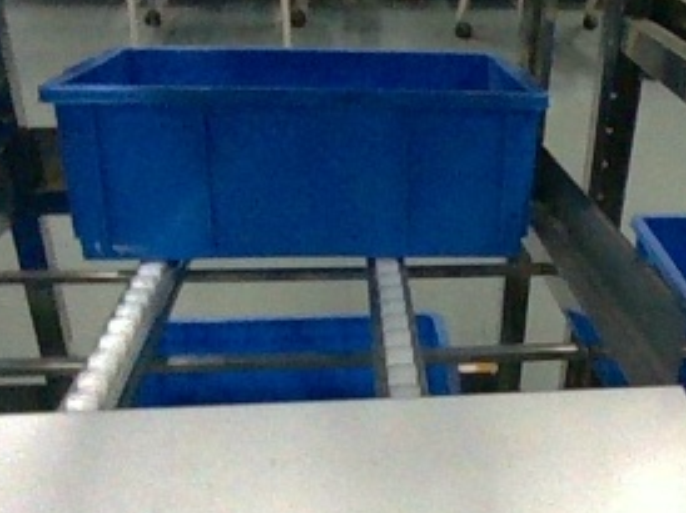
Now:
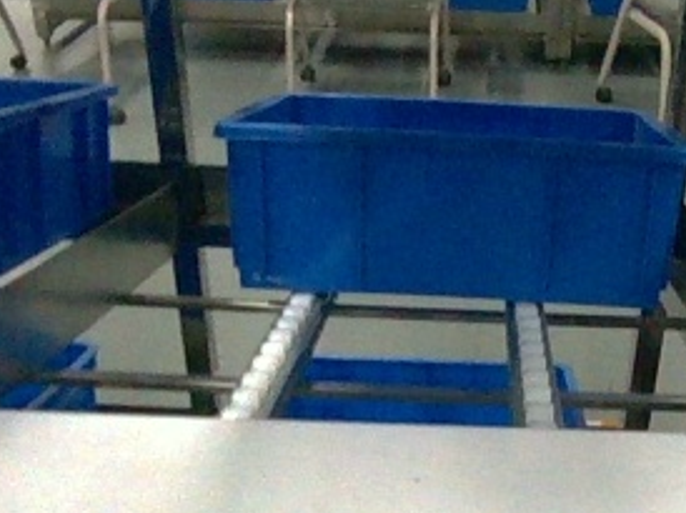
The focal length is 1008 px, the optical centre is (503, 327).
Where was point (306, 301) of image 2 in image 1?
[156, 271]
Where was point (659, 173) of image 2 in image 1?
[514, 120]
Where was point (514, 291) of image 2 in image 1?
[374, 247]
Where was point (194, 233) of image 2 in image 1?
[31, 202]
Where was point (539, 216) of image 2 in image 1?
[393, 169]
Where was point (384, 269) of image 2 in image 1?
[236, 231]
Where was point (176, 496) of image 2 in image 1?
[15, 501]
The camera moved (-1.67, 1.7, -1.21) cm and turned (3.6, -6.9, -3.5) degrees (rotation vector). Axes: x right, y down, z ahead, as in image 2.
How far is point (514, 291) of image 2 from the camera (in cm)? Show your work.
In image 1: (374, 247)
Lens distortion: small
With the camera's turn undone = (374, 247) rotated by (-3.6, 6.9, 3.5) degrees = (499, 307)
Disparity in y = 307 - 291 = 16 px
Pixels from centre = 307 - 327 = -20 px
Depth = (focal length * move down - pixels from centre * move ahead) / disparity = (1008 * 1.7 - (-20) * (-1.21)) / 16 = (1713.6 - 24.2) / 16 = 1689.4 / 16 = 105.6 cm
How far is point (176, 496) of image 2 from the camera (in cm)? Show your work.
In image 1: (15, 501)
Lens distortion: small
With the camera's turn undone = (15, 501) rotated by (-3.6, 6.9, 3.5) degrees = (142, 531)
Disparity in y = 531 - 496 = 35 px
Pixels from centre = 531 - 327 = 204 px
Depth = (focal length * move down - pixels from centre * move ahead) / disparity = (1008 * 1.7 - 204 * (-1.21)) / 35 = (1713.6 - (-246.84)) / 35 = 1960.44 / 35 = 56.0 cm
